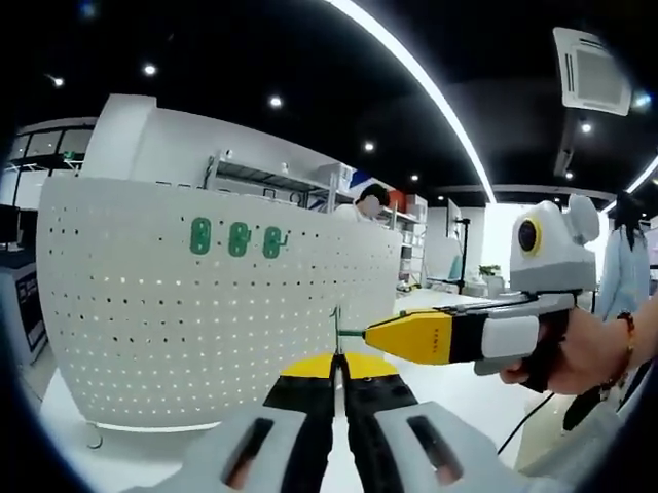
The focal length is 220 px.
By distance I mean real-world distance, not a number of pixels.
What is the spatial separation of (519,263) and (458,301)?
1625mm

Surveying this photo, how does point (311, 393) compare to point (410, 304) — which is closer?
point (311, 393)

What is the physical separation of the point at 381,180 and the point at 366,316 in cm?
442.0

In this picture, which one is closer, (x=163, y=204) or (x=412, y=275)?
(x=163, y=204)

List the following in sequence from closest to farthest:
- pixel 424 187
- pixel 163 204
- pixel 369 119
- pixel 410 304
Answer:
pixel 163 204, pixel 410 304, pixel 369 119, pixel 424 187

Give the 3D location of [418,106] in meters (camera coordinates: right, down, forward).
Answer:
(1.125, -1.931, 2.250)

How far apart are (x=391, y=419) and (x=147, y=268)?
0.901 ft

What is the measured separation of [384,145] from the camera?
3456mm

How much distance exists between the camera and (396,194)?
465.5 centimetres

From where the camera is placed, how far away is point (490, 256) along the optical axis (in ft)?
14.28

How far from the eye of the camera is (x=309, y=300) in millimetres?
354

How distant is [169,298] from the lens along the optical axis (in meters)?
0.21

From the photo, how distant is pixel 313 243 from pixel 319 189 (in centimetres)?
259.2

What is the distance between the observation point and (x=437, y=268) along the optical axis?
474.2cm

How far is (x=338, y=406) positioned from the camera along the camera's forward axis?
0.36 meters

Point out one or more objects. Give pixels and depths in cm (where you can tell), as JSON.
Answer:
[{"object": "white table", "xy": [133, 457]}, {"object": "thin metal hook", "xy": [337, 327]}, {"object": "white curved pegboard", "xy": [154, 308], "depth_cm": 19.2}]

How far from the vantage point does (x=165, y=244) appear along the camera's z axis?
0.20 m

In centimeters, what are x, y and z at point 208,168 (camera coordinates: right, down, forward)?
(-149.7, -98.8, 214.2)
